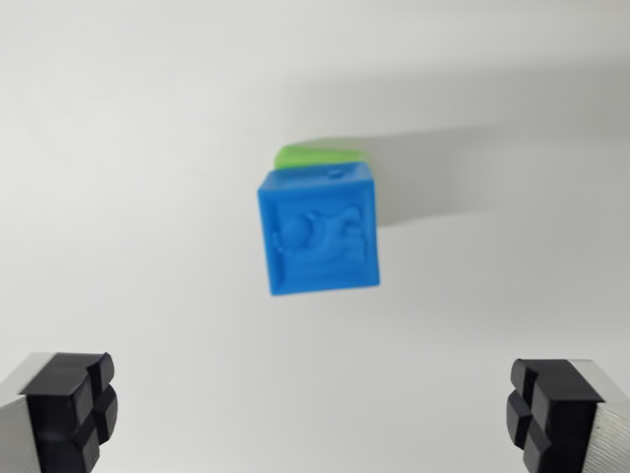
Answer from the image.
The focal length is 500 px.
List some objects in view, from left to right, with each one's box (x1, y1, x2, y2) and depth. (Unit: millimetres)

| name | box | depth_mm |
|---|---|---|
| blue cube | [258, 163, 379, 295] | 234 |
| green block | [275, 146, 366, 169] | 289 |

